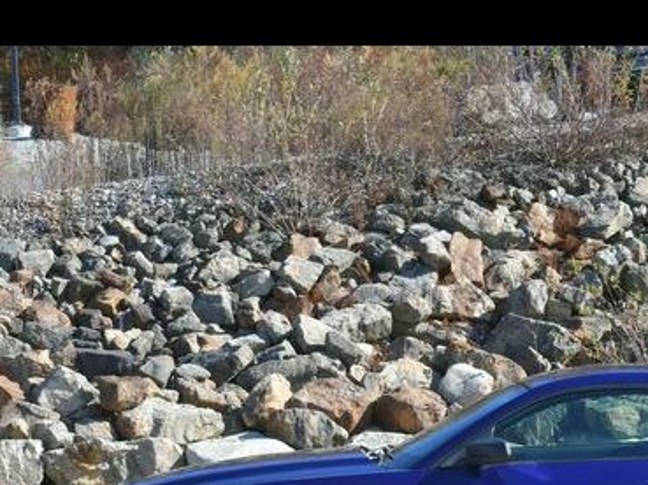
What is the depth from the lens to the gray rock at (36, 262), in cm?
1744.5
